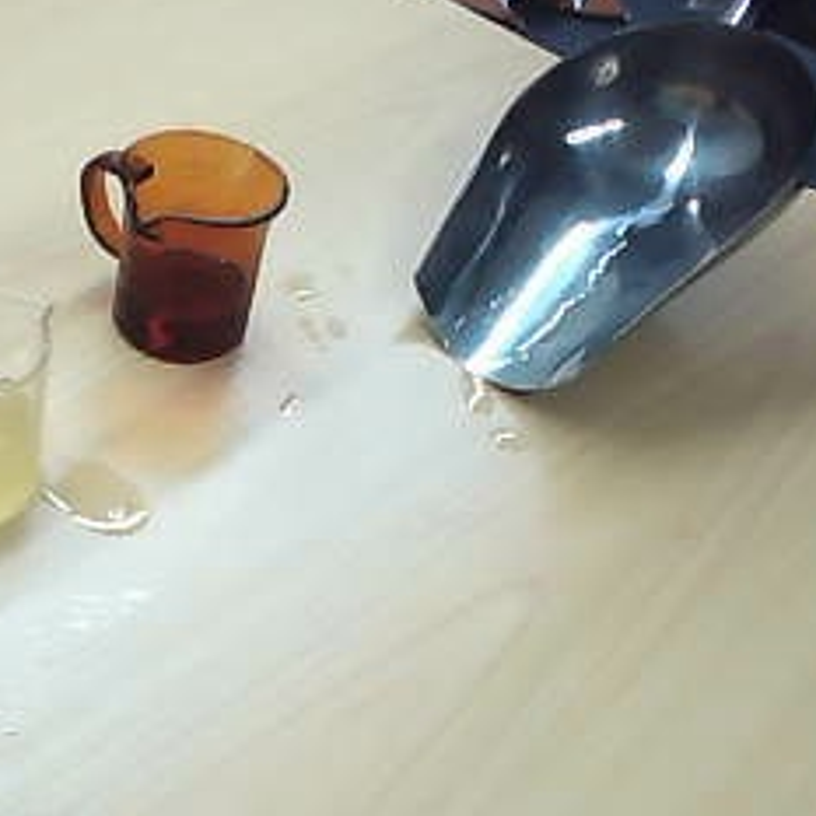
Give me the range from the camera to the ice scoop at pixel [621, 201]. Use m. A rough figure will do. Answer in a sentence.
In this image, the depth of the ice scoop at pixel [621, 201] is roughly 0.60 meters.
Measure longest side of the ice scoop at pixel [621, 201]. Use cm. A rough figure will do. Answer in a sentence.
Measured along its longest side, the ice scoop at pixel [621, 201] is about 17 centimeters.
